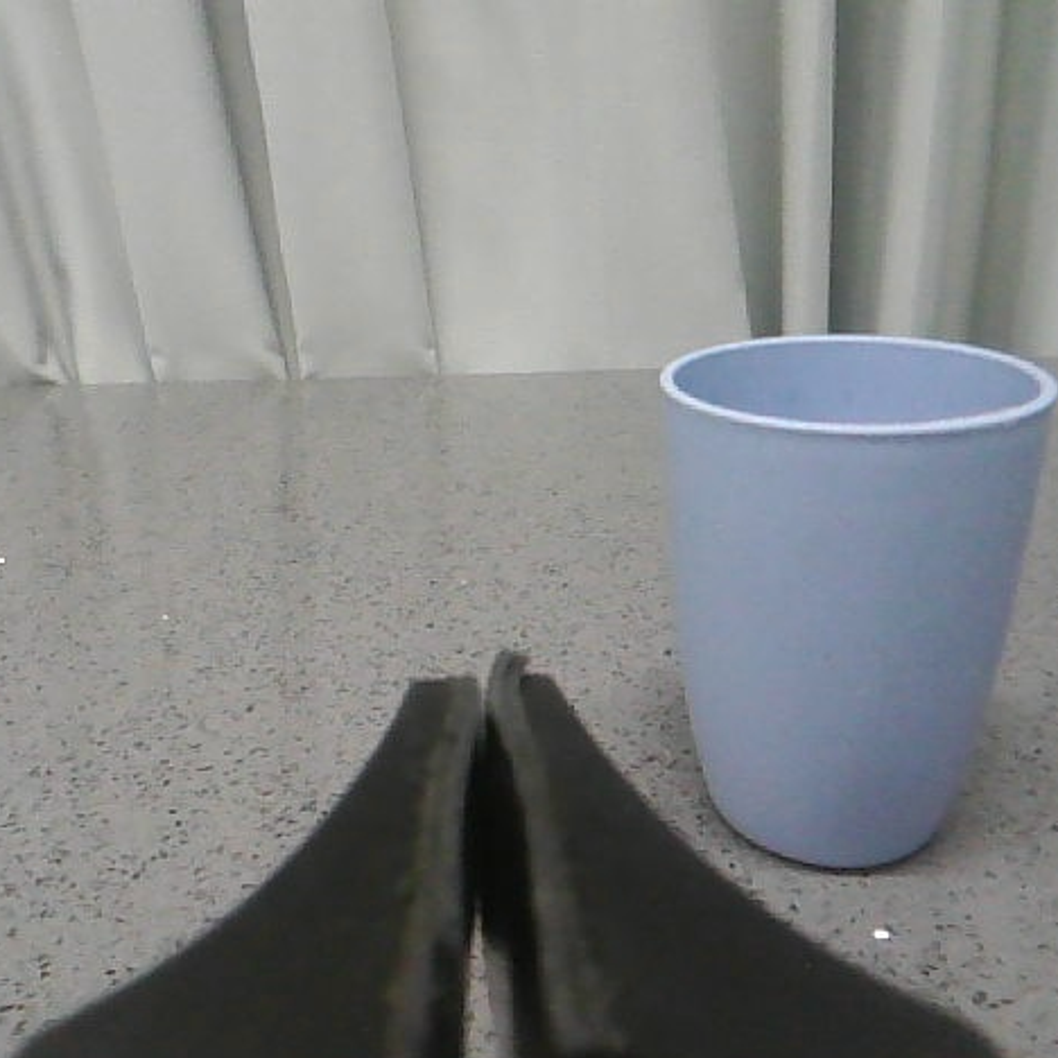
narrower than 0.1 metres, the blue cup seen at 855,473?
Yes
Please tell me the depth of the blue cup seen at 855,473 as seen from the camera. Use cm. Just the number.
20.1
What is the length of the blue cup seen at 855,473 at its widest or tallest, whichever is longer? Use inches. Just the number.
4.7
